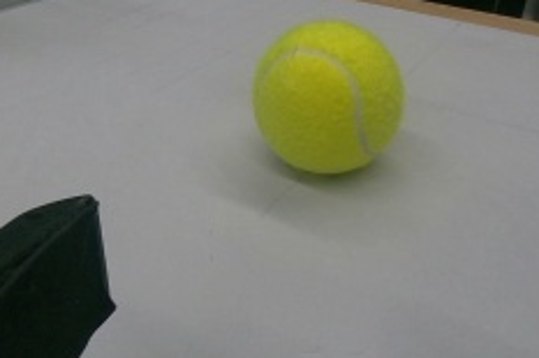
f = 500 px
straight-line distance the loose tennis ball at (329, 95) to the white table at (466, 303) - 9.2 centimetres
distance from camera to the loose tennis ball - 19.5 centimetres
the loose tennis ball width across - 6.5 centimetres
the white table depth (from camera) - 17.8 centimetres
